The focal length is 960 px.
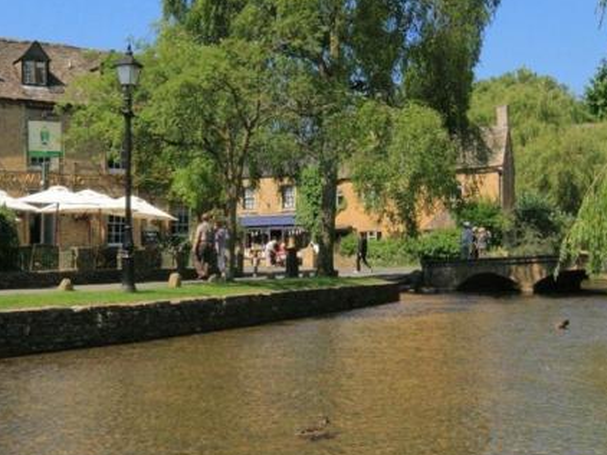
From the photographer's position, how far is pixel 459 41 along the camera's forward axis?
32.0 meters

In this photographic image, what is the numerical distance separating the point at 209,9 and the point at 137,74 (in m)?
12.3

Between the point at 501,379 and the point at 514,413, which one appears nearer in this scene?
the point at 514,413

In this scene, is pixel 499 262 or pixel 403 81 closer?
pixel 403 81

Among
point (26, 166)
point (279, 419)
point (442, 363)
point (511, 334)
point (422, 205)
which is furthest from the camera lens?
point (26, 166)

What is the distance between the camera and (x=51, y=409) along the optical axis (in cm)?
1148

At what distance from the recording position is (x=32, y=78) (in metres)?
41.6

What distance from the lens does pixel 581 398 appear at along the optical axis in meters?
12.8

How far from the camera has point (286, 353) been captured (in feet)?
57.5

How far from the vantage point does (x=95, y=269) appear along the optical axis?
29.2m

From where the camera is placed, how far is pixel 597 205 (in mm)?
17614

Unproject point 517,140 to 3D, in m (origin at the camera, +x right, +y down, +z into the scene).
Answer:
(14.47, -5.90, 64.94)

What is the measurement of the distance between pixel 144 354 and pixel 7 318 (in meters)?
2.46

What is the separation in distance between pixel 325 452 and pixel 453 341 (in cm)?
1119

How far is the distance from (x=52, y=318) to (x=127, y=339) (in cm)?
210

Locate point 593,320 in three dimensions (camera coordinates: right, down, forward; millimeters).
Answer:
(8191, 2622, 27113)

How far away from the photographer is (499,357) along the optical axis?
57.1 ft

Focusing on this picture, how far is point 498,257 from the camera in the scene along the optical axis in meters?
44.0

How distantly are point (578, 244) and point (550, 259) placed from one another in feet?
80.9

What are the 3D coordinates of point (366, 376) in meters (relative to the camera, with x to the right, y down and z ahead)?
(0.96, 2.28, 14.63)

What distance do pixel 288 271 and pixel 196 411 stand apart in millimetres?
23437

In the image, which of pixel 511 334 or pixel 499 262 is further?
pixel 499 262

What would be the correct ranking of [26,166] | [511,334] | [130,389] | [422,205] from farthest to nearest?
[26,166]
[422,205]
[511,334]
[130,389]
